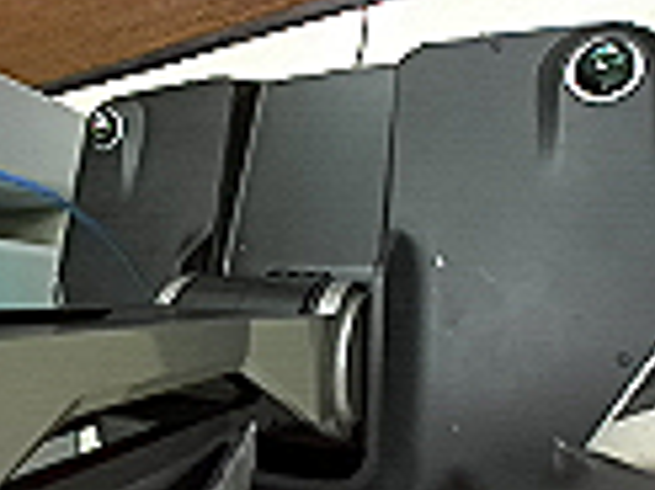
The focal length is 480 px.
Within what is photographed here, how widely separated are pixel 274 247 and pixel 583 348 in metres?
0.30

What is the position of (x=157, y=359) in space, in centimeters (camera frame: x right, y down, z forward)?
(-7.4, 5.0, 20.8)

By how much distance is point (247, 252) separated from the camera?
20.69 inches

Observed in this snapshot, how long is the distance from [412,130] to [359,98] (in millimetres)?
99

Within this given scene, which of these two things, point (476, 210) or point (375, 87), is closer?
point (476, 210)

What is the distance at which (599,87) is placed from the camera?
398 millimetres

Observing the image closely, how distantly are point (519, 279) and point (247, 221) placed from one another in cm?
28.8

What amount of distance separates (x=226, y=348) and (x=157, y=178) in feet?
1.21

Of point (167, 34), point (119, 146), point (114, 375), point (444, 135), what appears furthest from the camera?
point (167, 34)

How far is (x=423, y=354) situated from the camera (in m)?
0.41

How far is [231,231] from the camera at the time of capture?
531 mm

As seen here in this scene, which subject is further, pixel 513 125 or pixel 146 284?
pixel 146 284

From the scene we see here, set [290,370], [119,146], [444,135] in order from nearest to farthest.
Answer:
[290,370] → [444,135] → [119,146]

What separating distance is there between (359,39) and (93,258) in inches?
19.99

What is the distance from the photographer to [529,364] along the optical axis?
0.39 m

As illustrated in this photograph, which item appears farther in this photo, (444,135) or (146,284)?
(146,284)

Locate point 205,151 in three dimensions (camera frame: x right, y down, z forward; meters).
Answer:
(-0.138, -0.105, 0.543)

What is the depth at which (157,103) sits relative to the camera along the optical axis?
0.58 metres

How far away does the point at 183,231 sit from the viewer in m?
0.54

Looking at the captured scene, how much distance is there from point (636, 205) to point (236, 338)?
328 millimetres

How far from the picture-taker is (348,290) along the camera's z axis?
36.8 cm

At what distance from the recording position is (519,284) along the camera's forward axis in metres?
0.40

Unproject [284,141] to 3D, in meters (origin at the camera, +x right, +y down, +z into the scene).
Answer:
(-0.048, -0.118, 0.547)
